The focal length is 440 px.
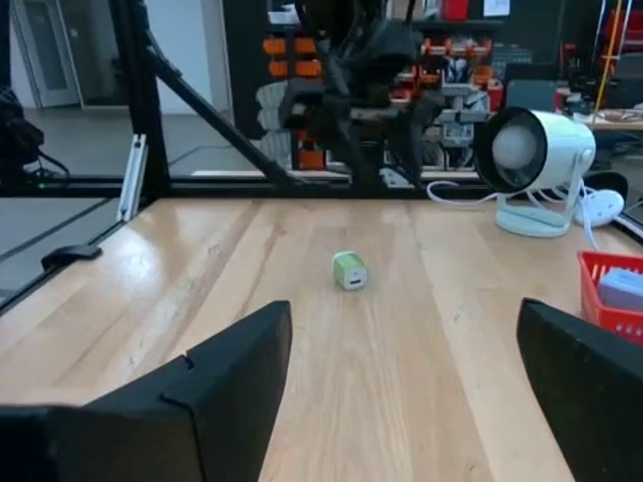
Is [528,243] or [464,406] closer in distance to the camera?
[464,406]

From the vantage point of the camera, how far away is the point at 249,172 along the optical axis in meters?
0.80

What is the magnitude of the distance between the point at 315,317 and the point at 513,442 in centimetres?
19.8

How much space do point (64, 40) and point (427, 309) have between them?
577.1cm

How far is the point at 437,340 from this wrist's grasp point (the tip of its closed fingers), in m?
0.28

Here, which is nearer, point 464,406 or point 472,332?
point 464,406

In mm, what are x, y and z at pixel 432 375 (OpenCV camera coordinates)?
(85, 103, 325)

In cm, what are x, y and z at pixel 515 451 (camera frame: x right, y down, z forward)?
(12.1, 13.2, 25.7)

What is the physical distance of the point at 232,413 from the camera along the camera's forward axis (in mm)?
72

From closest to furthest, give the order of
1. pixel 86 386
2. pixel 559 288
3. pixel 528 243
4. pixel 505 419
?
pixel 505 419, pixel 86 386, pixel 559 288, pixel 528 243

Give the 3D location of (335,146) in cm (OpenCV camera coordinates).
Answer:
(1.5, -9.2, 42.1)

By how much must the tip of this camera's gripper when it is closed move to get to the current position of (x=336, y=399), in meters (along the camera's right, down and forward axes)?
(-0.009, 0.094, 0.200)

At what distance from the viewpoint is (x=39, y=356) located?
14.53 inches

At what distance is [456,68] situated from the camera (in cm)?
204.4

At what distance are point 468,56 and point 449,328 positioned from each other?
2.00 metres

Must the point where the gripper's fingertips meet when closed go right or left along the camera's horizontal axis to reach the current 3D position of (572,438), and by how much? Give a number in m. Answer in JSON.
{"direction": "right", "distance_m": 0.027}

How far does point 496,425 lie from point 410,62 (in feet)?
1.10

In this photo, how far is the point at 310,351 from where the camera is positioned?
359mm

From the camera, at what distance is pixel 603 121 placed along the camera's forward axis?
1.94 m

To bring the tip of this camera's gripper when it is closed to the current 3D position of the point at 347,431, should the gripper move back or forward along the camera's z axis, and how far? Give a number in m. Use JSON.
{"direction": "forward", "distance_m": 0.173}

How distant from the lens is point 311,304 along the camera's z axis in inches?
16.81

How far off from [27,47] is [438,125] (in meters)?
4.74

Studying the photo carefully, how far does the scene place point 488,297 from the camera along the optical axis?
0.42 m

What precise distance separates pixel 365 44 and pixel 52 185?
0.62m

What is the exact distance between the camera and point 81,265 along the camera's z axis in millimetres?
520

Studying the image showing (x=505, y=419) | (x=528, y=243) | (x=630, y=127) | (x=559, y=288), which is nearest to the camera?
(x=505, y=419)

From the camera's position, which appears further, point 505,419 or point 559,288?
point 559,288
